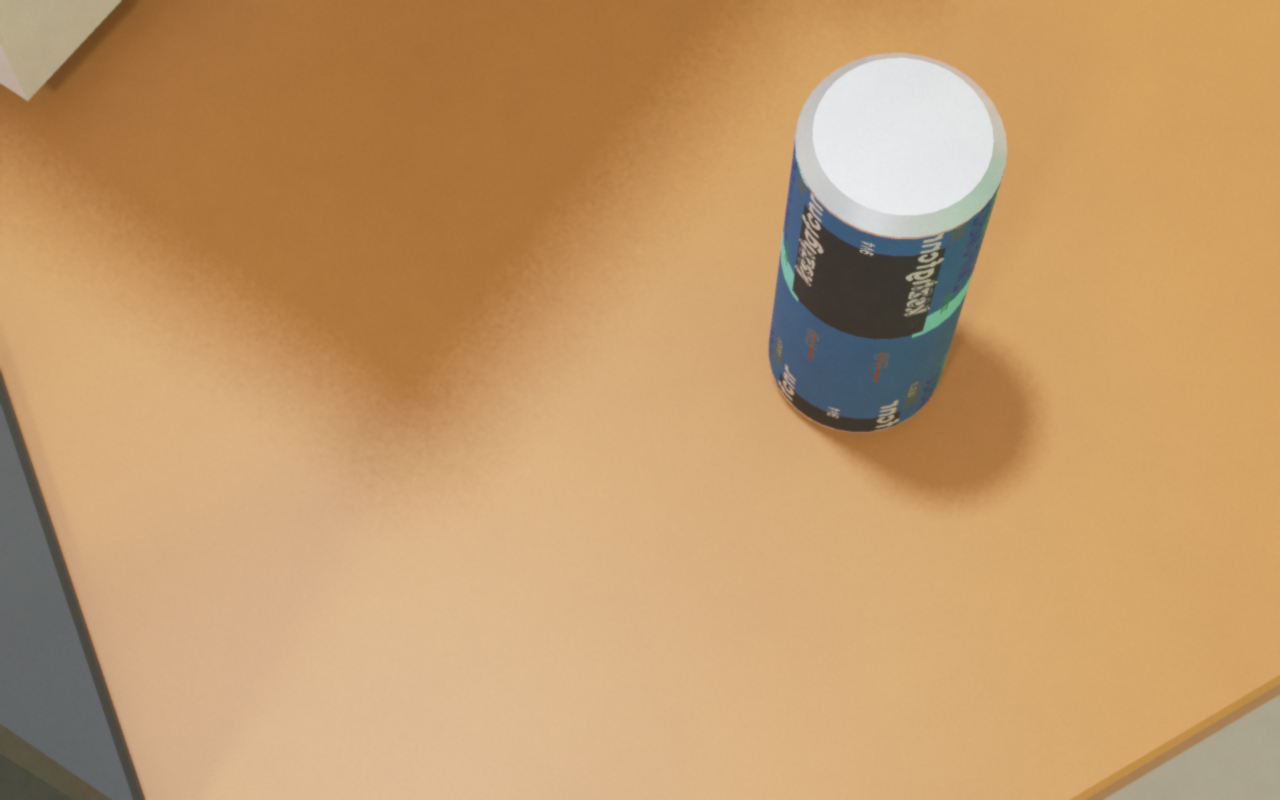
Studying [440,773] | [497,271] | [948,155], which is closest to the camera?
[948,155]

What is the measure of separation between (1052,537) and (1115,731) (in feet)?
0.197

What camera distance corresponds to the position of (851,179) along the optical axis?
0.551m

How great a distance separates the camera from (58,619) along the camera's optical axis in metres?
0.634

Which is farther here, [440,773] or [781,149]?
[781,149]

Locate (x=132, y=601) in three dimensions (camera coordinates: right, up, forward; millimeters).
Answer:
(-147, -58, 648)

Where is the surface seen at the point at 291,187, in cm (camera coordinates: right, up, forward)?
(-11.0, 6.7, 70.2)

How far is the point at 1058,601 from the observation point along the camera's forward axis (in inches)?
25.54

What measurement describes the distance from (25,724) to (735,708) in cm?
19.9

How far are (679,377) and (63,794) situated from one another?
0.253m

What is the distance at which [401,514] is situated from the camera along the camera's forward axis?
659 millimetres

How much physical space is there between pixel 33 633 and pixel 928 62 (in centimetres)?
29.5

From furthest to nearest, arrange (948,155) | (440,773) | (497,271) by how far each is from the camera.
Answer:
(497,271), (440,773), (948,155)

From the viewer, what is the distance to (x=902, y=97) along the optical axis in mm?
561

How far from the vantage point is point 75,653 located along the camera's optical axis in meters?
0.630

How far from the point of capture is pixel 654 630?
2.117 feet

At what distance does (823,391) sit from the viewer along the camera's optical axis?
644 mm

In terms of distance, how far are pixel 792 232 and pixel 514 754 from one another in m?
0.168

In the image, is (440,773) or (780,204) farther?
(780,204)

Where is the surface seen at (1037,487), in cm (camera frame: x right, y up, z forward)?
(11.8, -2.6, 66.3)

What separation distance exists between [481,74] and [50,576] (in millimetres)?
210

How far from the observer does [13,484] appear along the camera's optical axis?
0.650 m
